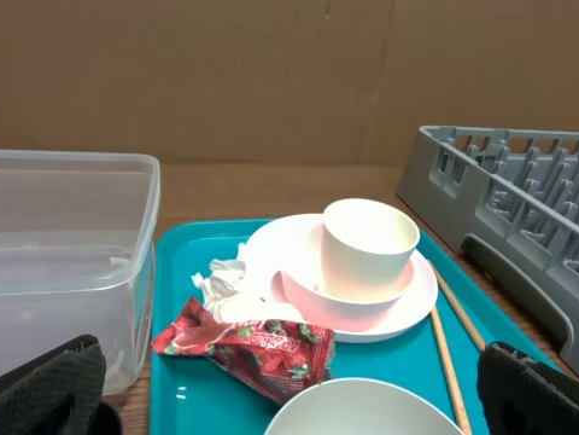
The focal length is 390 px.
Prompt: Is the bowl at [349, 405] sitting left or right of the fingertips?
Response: right

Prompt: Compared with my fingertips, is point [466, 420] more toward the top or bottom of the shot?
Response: bottom

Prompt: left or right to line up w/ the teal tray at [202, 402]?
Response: left

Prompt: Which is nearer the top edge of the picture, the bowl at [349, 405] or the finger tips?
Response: the finger tips

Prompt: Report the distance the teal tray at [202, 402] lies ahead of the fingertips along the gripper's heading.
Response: 10.9 cm

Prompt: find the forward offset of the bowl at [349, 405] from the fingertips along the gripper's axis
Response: 9.0 cm

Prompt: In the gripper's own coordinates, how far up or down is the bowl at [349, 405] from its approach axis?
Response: 13.1 cm down

